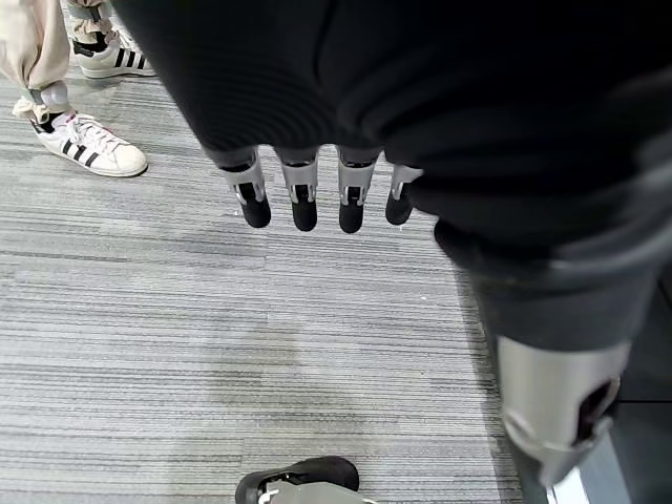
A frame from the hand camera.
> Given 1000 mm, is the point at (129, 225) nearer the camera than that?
yes
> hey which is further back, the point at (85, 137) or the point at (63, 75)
the point at (85, 137)
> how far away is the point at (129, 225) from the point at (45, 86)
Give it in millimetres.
approximately 308 mm
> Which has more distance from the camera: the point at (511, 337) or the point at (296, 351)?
the point at (296, 351)
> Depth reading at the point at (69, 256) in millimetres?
approximately 650 mm
